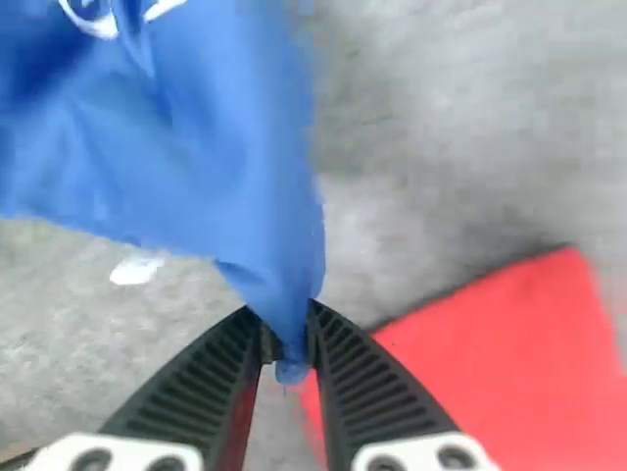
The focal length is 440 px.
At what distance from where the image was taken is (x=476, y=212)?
247 millimetres

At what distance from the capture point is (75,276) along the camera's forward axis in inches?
9.04

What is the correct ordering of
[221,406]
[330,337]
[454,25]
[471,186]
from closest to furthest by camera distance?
[221,406], [330,337], [454,25], [471,186]

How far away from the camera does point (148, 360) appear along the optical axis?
24.7cm

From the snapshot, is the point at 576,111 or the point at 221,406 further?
the point at 576,111

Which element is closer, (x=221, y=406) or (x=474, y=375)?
(x=221, y=406)

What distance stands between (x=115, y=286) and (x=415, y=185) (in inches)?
6.63

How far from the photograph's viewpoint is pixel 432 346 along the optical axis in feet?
0.795

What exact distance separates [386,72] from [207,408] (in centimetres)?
18.3

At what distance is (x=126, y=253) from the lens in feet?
0.754

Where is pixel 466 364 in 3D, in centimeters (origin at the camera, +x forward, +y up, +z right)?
(24.5, -7.1, 7.9)

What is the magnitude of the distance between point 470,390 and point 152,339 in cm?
18.0

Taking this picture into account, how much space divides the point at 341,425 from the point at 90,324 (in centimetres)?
19.9

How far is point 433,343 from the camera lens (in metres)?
0.242

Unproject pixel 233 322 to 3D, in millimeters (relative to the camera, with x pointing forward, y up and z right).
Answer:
(118, -23, -24)

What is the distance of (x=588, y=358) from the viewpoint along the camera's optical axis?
0.249m

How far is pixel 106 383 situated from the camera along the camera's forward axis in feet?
0.811
